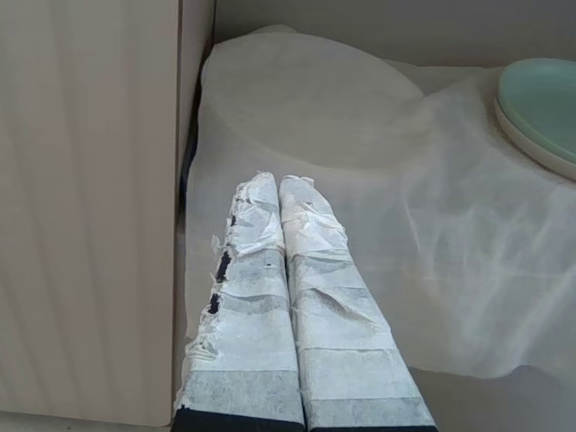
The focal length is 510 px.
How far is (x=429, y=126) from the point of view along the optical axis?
20.82 inches

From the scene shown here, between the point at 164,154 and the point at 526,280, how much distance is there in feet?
1.125

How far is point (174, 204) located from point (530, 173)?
32.4cm

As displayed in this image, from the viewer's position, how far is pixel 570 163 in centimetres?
48.2

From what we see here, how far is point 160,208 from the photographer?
0.396 meters

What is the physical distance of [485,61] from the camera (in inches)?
28.09

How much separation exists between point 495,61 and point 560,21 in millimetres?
83

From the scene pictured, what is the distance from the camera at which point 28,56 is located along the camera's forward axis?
308 millimetres

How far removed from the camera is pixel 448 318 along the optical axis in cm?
49.6

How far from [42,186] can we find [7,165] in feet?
0.095

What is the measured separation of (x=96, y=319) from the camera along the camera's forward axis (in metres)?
0.490

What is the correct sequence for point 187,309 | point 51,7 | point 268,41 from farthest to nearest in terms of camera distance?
point 268,41, point 187,309, point 51,7

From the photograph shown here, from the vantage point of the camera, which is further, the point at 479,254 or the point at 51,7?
the point at 479,254

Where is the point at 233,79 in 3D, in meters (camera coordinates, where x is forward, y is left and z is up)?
(0.512, 0.055, 0.137)

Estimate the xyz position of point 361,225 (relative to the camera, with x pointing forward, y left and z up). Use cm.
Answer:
(45.4, -6.3, -0.8)

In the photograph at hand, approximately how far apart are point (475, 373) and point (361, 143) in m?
0.264

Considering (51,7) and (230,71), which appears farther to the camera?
(230,71)

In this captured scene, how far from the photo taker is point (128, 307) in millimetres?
479

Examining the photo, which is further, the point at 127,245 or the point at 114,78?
the point at 127,245

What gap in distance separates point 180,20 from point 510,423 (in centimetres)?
67.7

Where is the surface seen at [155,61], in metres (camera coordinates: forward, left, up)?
(0.315, 0.083, 0.097)

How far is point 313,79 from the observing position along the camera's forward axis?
0.556 m

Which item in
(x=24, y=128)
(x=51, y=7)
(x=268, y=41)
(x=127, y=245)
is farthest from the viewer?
(x=268, y=41)
